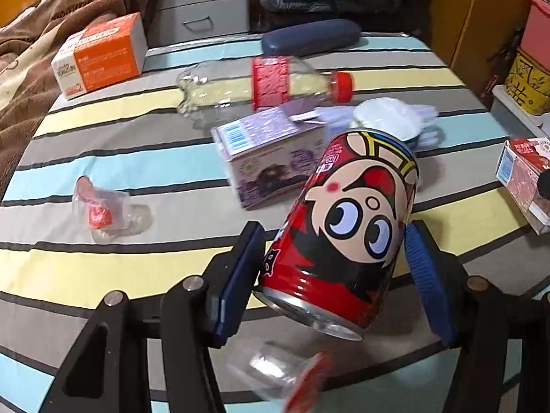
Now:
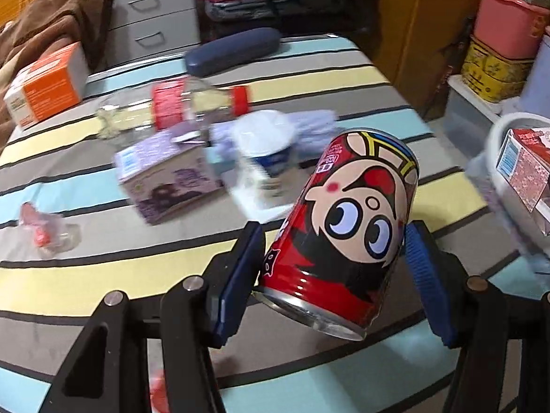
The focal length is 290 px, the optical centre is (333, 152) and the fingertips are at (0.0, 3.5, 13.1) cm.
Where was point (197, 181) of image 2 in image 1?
[310, 164]
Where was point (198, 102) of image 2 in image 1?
[294, 84]
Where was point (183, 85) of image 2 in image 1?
[285, 63]
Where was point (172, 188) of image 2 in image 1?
[282, 170]
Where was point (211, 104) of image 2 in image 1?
[308, 88]
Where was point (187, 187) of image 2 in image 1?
[298, 171]
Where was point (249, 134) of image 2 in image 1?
[379, 120]
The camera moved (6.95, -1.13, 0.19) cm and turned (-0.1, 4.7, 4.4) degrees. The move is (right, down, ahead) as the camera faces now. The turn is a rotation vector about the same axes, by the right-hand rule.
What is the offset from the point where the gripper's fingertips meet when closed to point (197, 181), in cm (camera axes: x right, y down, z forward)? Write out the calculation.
In image 1: (310, 164)
Lens distortion: too large to triangulate
Estimated depth ≈ 20.2 cm
Right of the camera ≈ -10.3 cm
Down from the camera ≈ 2.2 cm
From the fingertips = (right, down, depth) − fingertips = (-10.3, 2.2, 20.2) − (0.0, 3.5, 13.1) = (-10.3, -1.3, 7.1) cm
Between the fingers? no
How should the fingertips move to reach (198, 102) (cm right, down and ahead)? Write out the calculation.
In image 1: (294, 84)
Lens distortion: too large to triangulate
Estimated depth ≈ 23.5 cm
Right of the camera ≈ -12.0 cm
Down from the camera ≈ -4.5 cm
From the fingertips = (right, down, depth) − fingertips = (-12.0, -4.5, 23.5) − (0.0, 3.5, 13.1) = (-12.0, -8.0, 10.4) cm
Between the fingers? no
